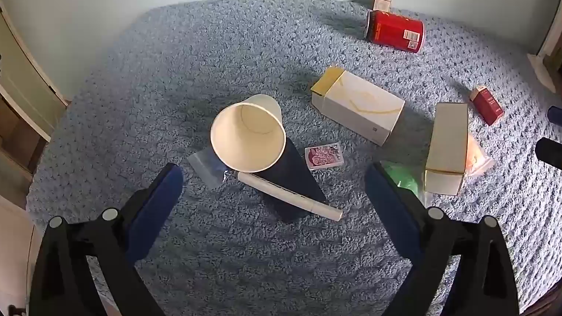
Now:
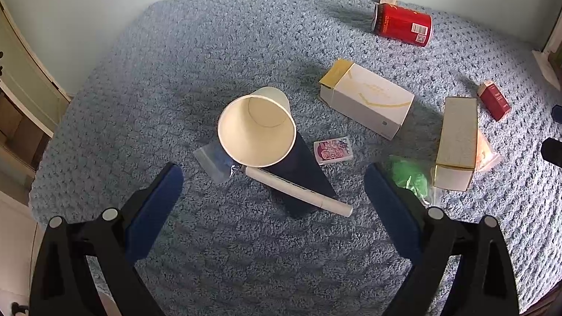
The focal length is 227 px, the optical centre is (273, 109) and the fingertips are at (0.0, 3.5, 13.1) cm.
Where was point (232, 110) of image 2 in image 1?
[225, 117]
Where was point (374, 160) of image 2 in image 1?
[365, 166]
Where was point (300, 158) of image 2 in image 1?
[291, 164]
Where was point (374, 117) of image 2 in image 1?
[364, 123]
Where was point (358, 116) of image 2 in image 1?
[348, 122]
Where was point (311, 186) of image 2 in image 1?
[302, 191]
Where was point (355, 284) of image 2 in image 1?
[346, 287]
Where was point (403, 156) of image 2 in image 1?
[393, 161]
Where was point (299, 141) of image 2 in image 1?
[289, 147]
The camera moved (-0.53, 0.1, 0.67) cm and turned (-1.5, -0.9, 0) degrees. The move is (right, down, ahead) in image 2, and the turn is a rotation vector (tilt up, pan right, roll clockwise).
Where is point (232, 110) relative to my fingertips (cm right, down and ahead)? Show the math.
Same point in image 1: (225, 117)
Lens distortion: small
Without the rotation = (225, 117) rotated by (1.5, 0.9, 0) degrees = (229, 111)
Disparity in x = 229 - 232 = -3 px, too small to triangulate
Estimated depth ≈ 21.9 cm
Right of the camera = (x - centre x) × depth / focal length = (232 - 273) × 21.9 / 227 = -4.0 cm
Down from the camera = (y - centre y) × depth / focal length = (110 - 109) × 21.9 / 227 = 0.1 cm
Offset = (right, down, depth) - fingertips = (-4.0, 0.1, 21.9) - (0.0, 3.5, 13.1) = (-4.0, -3.4, 8.8) cm
Would the fingertips close on that exact spot? no
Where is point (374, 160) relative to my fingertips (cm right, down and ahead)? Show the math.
Same point in image 1: (365, 166)
Lens distortion: small
Without the rotation = (365, 166) rotated by (1.5, 0.9, 0) degrees = (369, 160)
Disparity in x = 369 - 374 = -5 px, too small to triangulate
Estimated depth ≈ 24.2 cm
Right of the camera ≈ 11.9 cm
Down from the camera ≈ 6.0 cm
Offset = (right, down, depth) - fingertips = (11.9, 6.0, 24.2) - (0.0, 3.5, 13.1) = (11.9, 2.5, 11.1) cm
Would the fingertips close on that exact spot? no
